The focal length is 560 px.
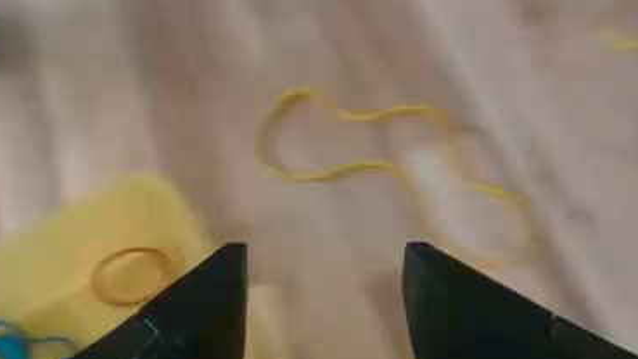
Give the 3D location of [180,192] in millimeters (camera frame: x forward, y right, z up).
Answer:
(297, -75, -7)

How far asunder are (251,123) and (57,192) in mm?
118

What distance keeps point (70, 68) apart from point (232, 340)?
0.305 metres

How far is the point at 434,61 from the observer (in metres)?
0.297

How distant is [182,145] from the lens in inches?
12.06

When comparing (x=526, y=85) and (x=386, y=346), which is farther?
(x=526, y=85)

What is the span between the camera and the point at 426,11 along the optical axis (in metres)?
0.307

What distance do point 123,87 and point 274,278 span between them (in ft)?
0.490

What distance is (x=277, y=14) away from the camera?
1.063ft

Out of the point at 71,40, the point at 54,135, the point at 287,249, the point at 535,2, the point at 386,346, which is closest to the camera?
the point at 386,346

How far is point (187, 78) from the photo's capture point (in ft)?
1.051

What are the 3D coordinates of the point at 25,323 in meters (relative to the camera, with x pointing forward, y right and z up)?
(0.284, -0.154, -0.076)

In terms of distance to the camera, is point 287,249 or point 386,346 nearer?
point 386,346

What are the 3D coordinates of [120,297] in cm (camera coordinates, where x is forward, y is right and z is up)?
(28.3, -10.3, -6.1)

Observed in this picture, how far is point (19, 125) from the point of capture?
0.331 meters

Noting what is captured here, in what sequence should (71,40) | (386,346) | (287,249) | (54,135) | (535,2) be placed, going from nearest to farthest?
(386,346) < (287,249) < (535,2) < (54,135) < (71,40)

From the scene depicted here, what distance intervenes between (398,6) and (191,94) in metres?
0.126

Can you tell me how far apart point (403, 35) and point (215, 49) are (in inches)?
4.24

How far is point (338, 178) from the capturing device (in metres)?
0.285

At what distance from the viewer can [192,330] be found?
0.069 meters

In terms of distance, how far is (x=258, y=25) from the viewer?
324mm

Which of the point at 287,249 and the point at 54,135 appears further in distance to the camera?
the point at 54,135

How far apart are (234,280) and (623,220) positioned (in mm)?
224
